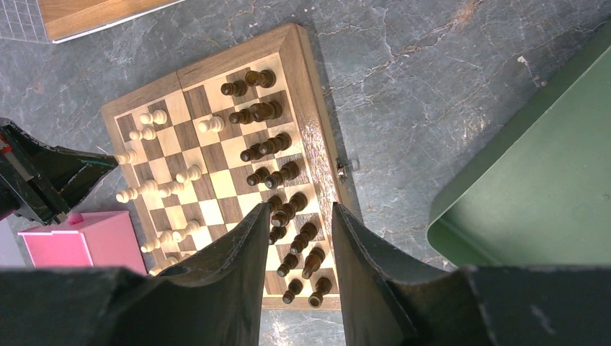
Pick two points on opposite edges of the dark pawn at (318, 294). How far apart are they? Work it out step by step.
Real span: about 3.3 cm
Opposite edges: (312, 307), (327, 278)
Span in the image = sqrt((327 - 312)^2 + (307 - 278)^2) = 33 px
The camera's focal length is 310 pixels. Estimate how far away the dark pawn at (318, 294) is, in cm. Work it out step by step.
Distance = focal length * real span / span in the image = 310 * 3.3 / 33 = 31.0 cm
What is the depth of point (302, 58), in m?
0.28
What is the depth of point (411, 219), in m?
0.30
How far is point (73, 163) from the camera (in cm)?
31.0
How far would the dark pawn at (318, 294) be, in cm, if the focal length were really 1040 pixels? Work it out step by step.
Distance = focal length * real span / span in the image = 1040 * 3.3 / 33 = 104.0 cm
